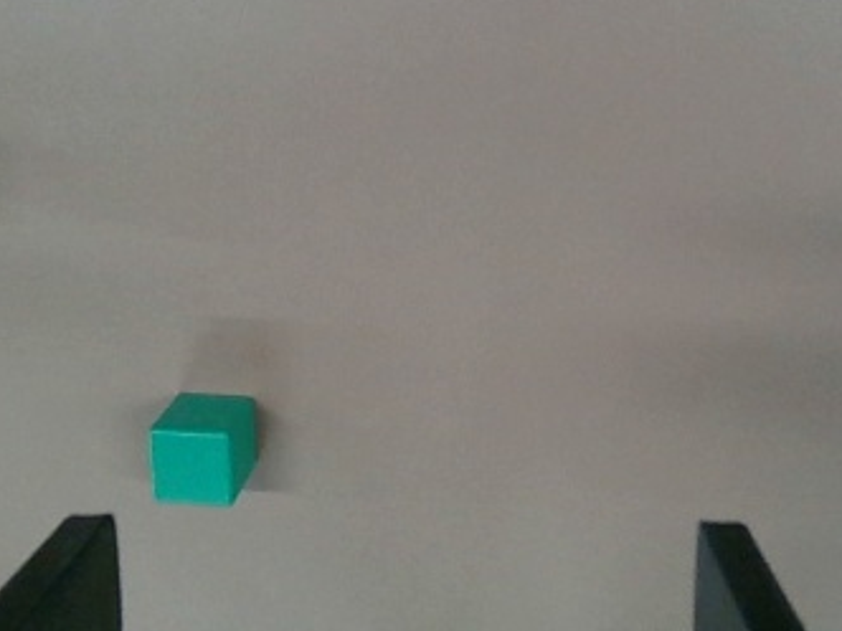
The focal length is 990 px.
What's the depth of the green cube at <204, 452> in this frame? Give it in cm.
Estimated at 58.1 centimetres.
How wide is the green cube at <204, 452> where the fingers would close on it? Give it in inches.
Around 2.5 inches, I'd say.
